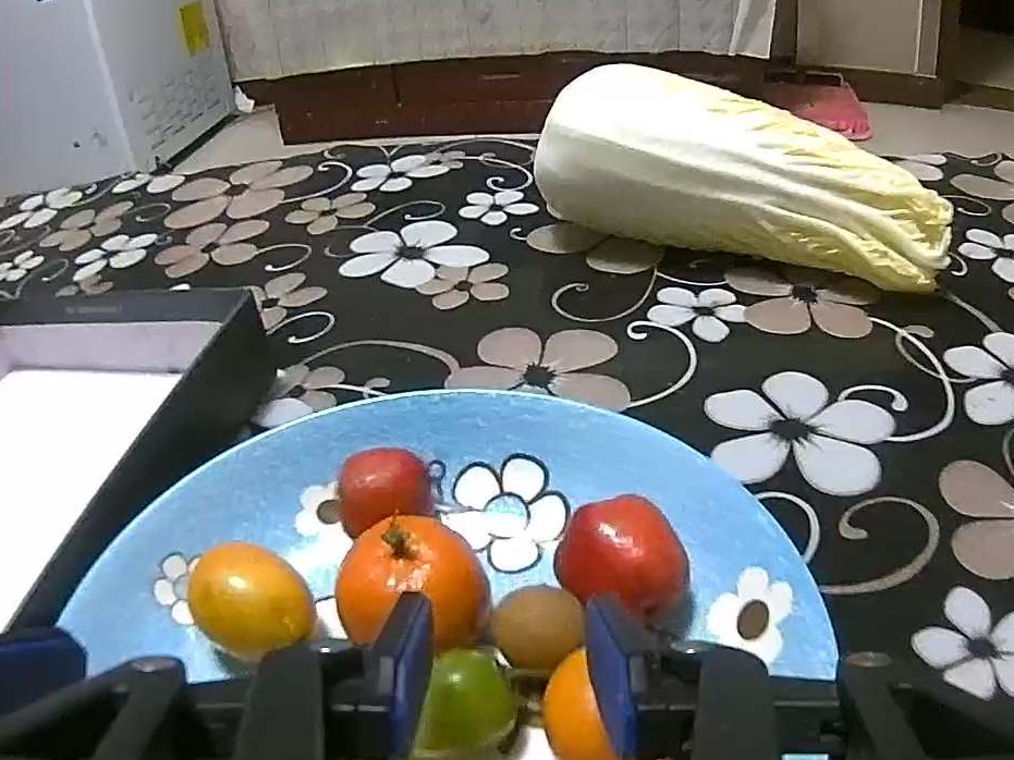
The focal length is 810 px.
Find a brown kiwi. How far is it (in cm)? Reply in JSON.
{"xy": [534, 625], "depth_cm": 19.5}
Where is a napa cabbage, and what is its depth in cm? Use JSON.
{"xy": [744, 187], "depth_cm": 34.3}
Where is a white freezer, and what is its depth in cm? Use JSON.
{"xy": [58, 29], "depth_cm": 152.5}
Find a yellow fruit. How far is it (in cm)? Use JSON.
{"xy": [252, 598], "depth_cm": 20.5}
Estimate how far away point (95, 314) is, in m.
0.334
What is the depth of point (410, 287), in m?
0.386
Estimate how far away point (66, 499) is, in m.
0.287
